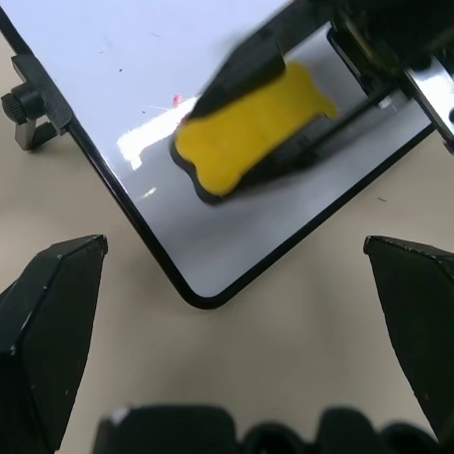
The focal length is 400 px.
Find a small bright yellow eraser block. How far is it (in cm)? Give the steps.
Position in the image: (223, 143)
Opposite edges: (194, 166), (312, 83)
Size in the image = √((312 - 194)² + (166 - 83)²) = 144 px
Actual size ≈ 5.7 cm
Depth = focal length × actual size / size in the image = 400 × 5.7 / 144 = 15.8 cm
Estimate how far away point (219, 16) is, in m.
0.177
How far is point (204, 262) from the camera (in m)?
0.162
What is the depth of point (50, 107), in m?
0.150
